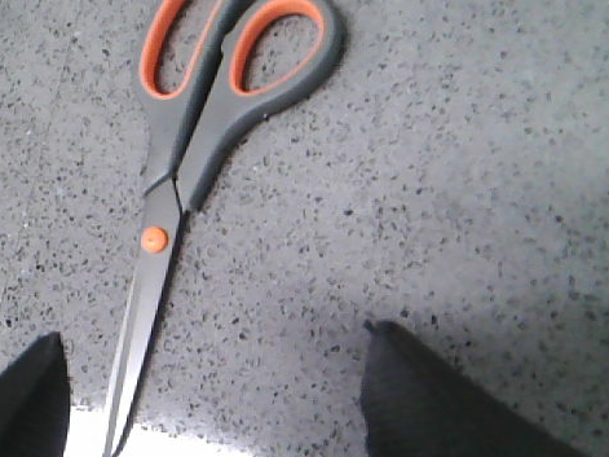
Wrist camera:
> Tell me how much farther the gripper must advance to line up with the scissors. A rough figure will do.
0.14 m
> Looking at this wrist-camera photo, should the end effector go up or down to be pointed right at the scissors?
Up
